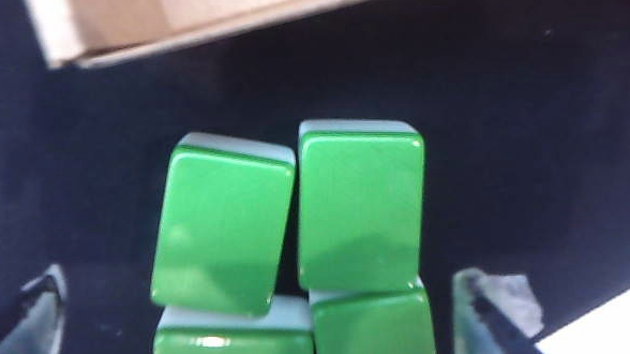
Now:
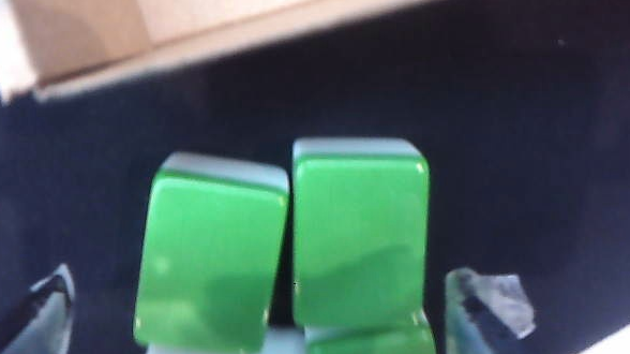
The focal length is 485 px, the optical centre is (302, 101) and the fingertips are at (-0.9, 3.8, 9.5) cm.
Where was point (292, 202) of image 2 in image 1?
[298, 176]
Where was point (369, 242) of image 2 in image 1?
[368, 213]
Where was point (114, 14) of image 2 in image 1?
[139, 2]
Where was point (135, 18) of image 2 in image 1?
[156, 8]
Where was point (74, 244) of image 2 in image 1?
[95, 218]
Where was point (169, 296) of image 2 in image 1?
[185, 262]
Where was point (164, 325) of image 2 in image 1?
[179, 290]
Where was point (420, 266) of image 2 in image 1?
[416, 234]
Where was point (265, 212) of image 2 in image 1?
[273, 183]
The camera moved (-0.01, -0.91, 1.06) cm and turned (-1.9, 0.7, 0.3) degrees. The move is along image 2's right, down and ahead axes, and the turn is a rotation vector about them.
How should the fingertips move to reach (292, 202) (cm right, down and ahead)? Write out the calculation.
Match in image 1: (298, 176)
Lens distortion: small
Corrected for the turn = (298, 176) rotated by (1.9, -0.7, -0.3) degrees = (292, 160)
Shift in y = 160 − 202 = -42 px
Pixels from centre = 160 − 101 = 59 px
Depth = (focal length × move down − pixels from centre × move ahead) ÷ shift = (485 × (-0.91) − 59 × 1.06) ÷ (-42) = (-441.35 − 62.54) ÷ (-42) = -503.89 ÷ (-42) = 12.0 cm
Right of the camera = (x − centre x) × depth ÷ focal length = (292 − 302) × 12.0 ÷ 485 = -0.2 cm
Down from the camera = (y − centre y) × depth ÷ focal length = (202 − 101) × 12.0 ÷ 485 = 2.5 cm
From the fingertips = (right, down, depth) − fingertips = (-0.2, 2.5, 12.0) − (-0.9, 3.8, 9.5) = (0.7, -1.3, 2.5) cm
Between the fingers? no
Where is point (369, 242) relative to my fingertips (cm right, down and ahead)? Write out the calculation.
Match in image 1: (368, 213)
Lens distortion: small
Corrected for the turn = (368, 213) rotated by (1.9, -0.7, -0.3) degrees = (362, 196)
Shift in y = 196 − 242 = -46 px
Pixels from centre = 196 − 101 = 95 px
Depth = (focal length × move down − pixels from centre × move ahead) ÷ shift = (485 × (-0.91) − 95 × 1.06) ÷ (-46) = (-441.35 − 100.7) ÷ (-46) = -542.05 ÷ (-46) = 11.8 cm
Right of the camera = (x − centre x) × depth ÷ focal length = (369 − 302) × 11.8 ÷ 485 = 1.6 cm
Down from the camera = (y − centre y) × depth ÷ focal length = (242 − 101) × 11.8 ÷ 485 = 3.4 cm
From the fingertips = (right, down, depth) − fingertips = (1.6, 3.4, 11.8) − (-0.9, 3.8, 9.5) = (2.5, -0.4, 2.3) cm
Between the fingers? no
